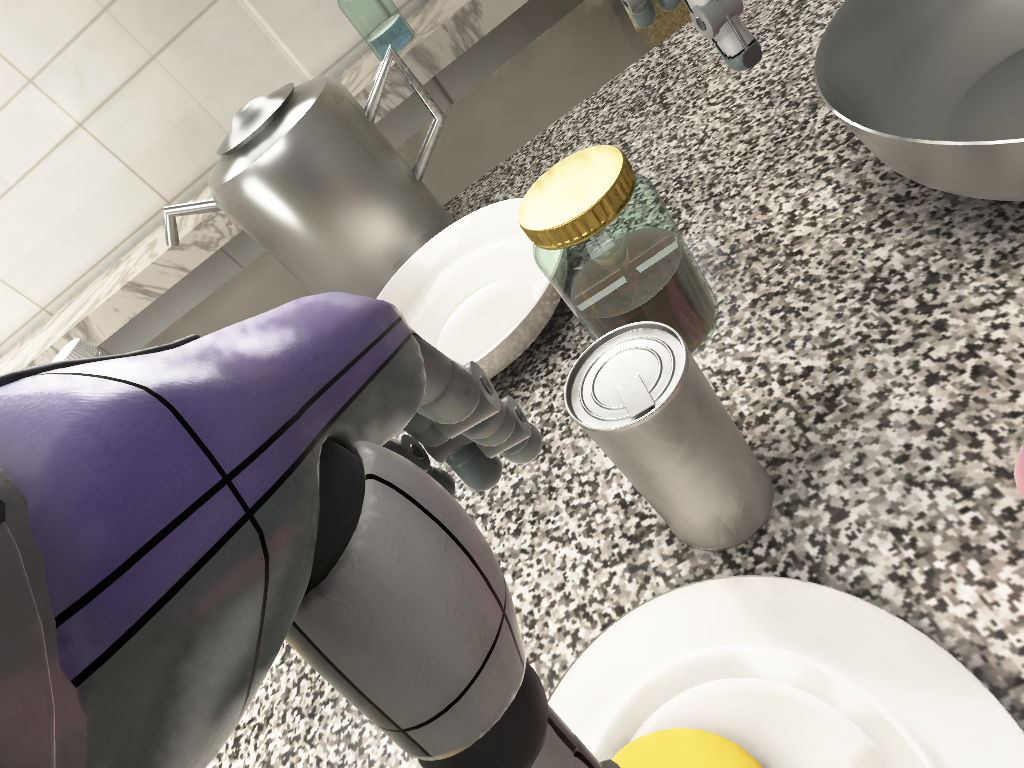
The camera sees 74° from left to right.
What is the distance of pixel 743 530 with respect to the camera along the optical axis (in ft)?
1.335

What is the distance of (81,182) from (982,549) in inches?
56.05

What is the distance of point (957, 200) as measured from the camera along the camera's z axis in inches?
18.82

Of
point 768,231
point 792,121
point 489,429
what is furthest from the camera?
point 792,121

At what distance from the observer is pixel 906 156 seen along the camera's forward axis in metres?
0.420

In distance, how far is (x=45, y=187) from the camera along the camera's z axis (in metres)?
1.221

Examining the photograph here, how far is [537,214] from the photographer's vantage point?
47.0cm

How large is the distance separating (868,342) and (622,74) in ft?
1.997

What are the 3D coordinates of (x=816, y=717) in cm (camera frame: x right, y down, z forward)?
(15.0, 16.4, 33.3)

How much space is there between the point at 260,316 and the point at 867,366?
42.6 centimetres

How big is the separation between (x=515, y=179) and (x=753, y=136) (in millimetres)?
334

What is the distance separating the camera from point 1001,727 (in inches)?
11.23

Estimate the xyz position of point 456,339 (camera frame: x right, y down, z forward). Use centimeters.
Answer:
(-6.0, -4.8, 72.7)

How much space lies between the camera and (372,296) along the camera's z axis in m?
0.829

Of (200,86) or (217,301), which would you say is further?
(217,301)

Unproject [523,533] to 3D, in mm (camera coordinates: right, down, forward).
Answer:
(9, 115, 518)

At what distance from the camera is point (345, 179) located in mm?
749

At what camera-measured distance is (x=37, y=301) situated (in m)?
1.346

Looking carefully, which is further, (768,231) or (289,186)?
(289,186)

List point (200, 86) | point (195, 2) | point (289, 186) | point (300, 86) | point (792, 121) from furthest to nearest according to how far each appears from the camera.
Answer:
1. point (200, 86)
2. point (195, 2)
3. point (300, 86)
4. point (289, 186)
5. point (792, 121)

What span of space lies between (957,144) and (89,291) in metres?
1.407

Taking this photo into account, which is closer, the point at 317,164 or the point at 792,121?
the point at 792,121

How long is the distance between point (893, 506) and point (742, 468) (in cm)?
8.4
